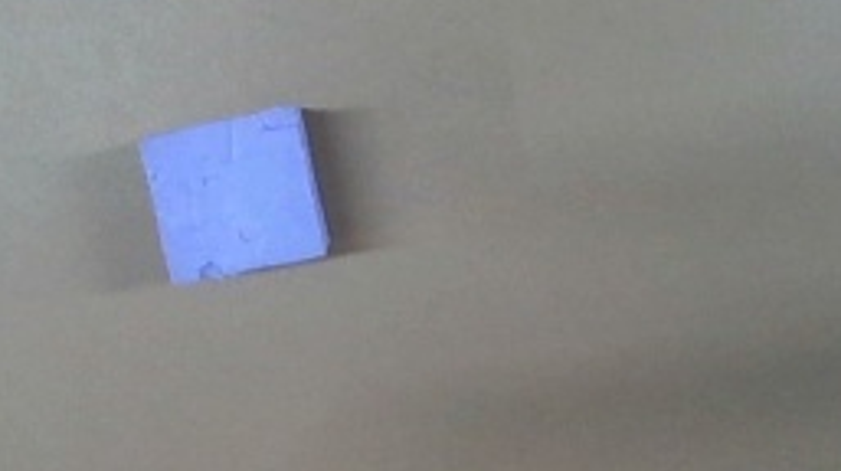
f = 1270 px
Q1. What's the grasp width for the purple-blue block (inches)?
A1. ~2.4 inches

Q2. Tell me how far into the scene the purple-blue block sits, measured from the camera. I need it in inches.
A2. ~19.3 inches

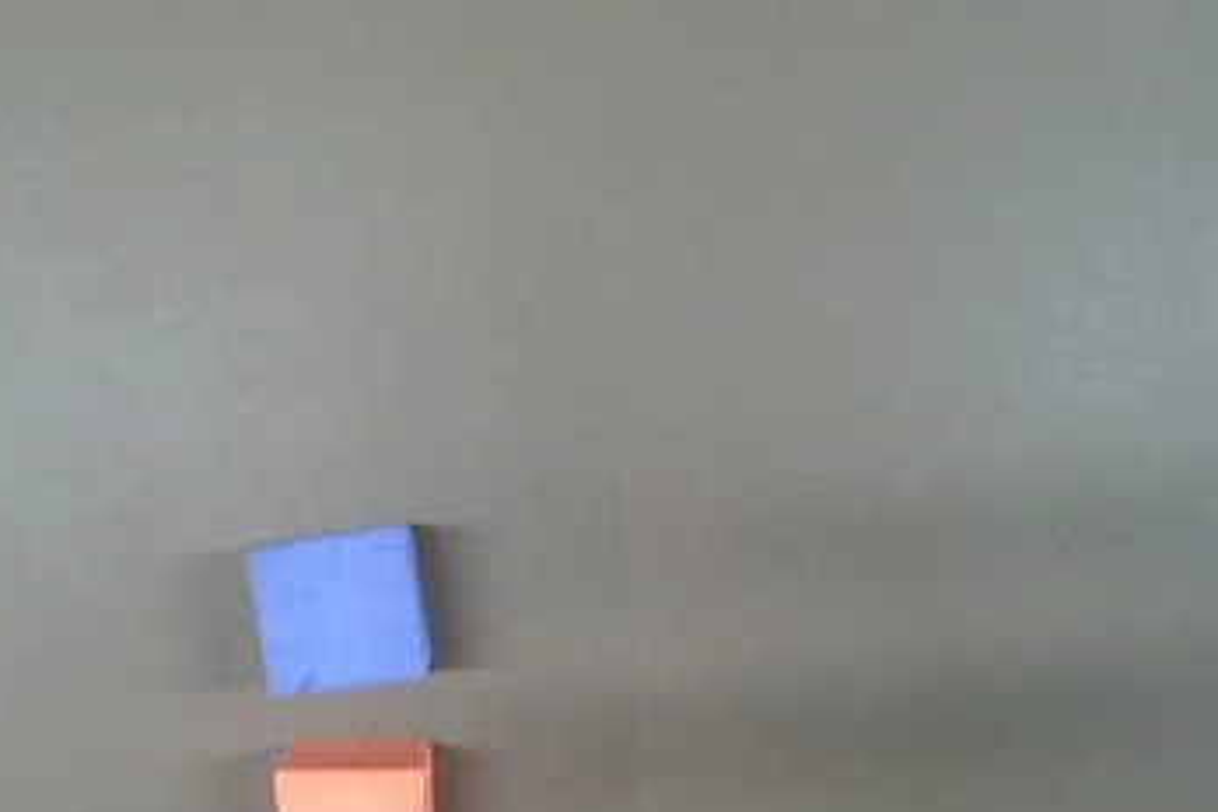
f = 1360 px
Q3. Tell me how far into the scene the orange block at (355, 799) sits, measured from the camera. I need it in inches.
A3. ~21.1 inches

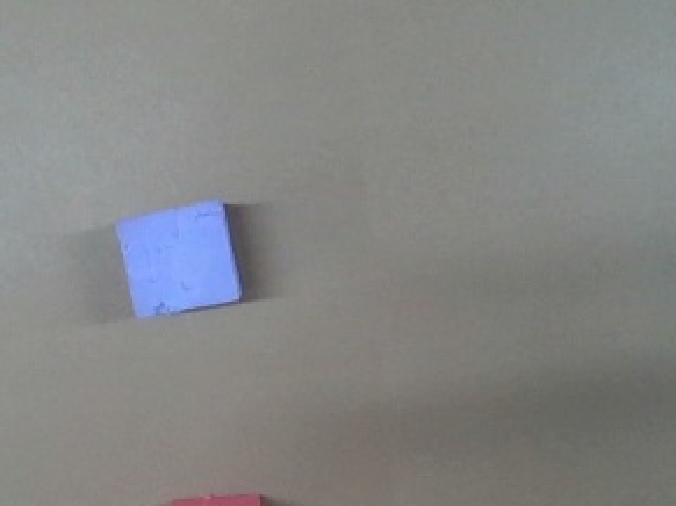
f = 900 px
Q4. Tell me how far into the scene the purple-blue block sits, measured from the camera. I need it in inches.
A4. ~20.5 inches

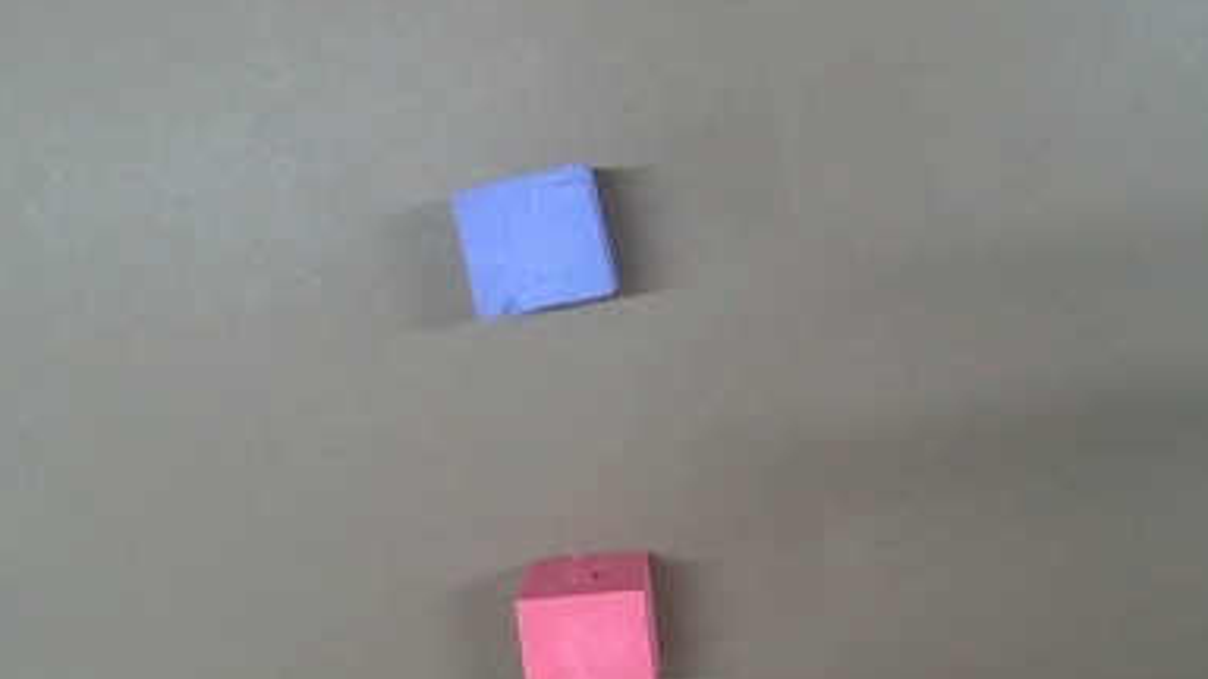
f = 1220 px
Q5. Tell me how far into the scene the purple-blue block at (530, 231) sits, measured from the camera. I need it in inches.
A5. ~21.2 inches

